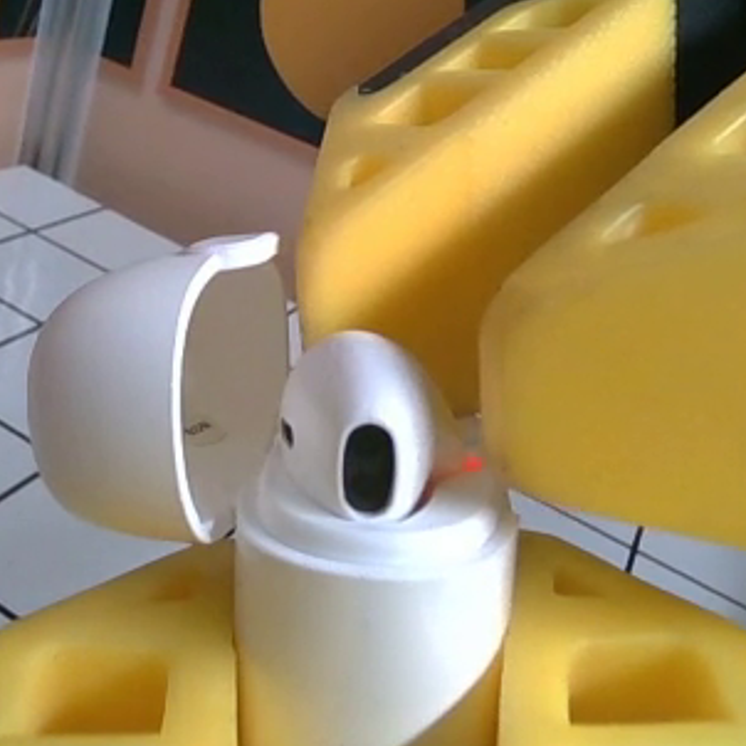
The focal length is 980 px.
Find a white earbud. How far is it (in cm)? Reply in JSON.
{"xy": [361, 431], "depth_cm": 6.7}
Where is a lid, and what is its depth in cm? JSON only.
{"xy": [159, 369], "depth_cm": 6.6}
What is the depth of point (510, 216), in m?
0.099
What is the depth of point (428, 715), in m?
0.066
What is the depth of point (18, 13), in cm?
83.2
